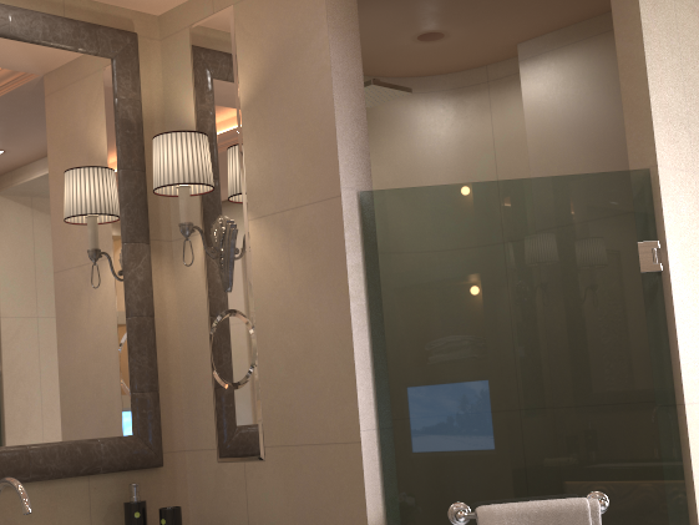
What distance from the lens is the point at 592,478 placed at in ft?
19.7

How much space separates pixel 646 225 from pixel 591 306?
0.57 metres

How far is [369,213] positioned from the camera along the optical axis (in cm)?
587

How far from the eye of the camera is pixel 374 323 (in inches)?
223

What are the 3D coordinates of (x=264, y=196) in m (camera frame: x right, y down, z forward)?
(-0.24, -0.19, 3.11)

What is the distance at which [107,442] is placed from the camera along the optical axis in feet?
10.2

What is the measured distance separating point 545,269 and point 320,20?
3.71 metres

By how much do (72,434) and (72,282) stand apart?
42cm

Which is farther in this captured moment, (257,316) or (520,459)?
(520,459)

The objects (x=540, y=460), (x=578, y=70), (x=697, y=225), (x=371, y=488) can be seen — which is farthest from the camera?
(x=540, y=460)

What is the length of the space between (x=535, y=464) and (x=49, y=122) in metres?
3.85

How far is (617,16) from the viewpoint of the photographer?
3050 millimetres

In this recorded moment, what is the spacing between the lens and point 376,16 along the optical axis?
367 cm

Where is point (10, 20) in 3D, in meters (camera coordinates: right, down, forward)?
(-0.94, -0.67, 3.07)

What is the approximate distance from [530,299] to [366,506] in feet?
12.5

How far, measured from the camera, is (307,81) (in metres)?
3.00

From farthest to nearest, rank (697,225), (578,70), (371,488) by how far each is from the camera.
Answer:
1. (578,70)
2. (697,225)
3. (371,488)

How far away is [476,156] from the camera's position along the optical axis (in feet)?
14.1

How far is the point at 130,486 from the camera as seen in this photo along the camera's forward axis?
10.1 feet

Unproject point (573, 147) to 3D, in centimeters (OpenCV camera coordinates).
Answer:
(79, -40, 388)

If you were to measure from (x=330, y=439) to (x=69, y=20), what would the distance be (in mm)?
1433

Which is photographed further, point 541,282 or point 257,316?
point 541,282
